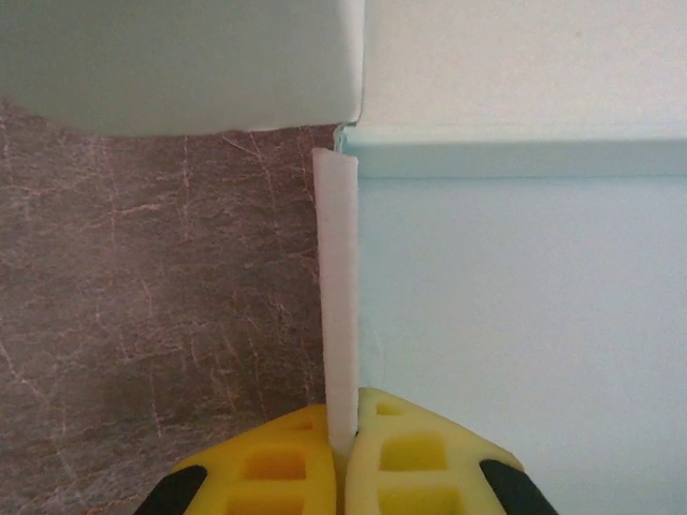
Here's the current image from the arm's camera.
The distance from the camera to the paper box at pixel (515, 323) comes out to 11.2 centimeters.
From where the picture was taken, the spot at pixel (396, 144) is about 10.3 centimeters away.
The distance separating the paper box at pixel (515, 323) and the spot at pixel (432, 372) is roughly 2.6 centimeters.
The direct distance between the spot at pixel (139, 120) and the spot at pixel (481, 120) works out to 8.4 centimeters.
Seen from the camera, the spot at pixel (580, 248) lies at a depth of 11.4 centimeters.
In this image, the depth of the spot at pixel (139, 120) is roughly 9.6 centimeters.
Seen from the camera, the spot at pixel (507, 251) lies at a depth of 11.2 centimeters.
